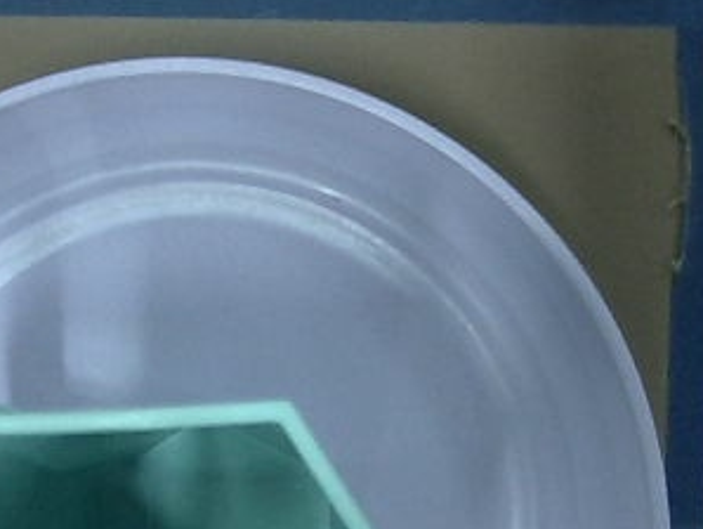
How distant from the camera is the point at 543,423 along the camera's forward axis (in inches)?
9.31

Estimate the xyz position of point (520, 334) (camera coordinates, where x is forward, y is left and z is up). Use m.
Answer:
(0.236, -0.036, -0.015)

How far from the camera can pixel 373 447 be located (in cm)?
24.2

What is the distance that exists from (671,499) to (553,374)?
0.043 m

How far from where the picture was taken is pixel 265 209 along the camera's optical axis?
0.795 feet

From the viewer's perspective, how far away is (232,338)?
9.56 inches

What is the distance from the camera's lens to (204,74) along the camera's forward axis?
0.748 ft

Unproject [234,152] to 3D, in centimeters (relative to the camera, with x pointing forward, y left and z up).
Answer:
(23.8, 2.5, 2.4)

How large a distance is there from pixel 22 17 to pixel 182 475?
0.111 m

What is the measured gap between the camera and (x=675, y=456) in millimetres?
248

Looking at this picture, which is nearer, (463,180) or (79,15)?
(463,180)

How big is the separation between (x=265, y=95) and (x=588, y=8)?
7.7 cm

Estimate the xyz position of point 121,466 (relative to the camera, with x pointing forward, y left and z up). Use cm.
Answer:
(23.9, 5.1, -4.5)

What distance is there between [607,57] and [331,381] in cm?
9.5

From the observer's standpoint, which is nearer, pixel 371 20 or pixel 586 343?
pixel 586 343

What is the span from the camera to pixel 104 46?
0.251 metres

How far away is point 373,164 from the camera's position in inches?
9.17

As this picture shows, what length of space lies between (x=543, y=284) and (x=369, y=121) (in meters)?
0.050

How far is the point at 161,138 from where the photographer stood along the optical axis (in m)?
0.236

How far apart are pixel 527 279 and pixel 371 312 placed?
1.37 inches
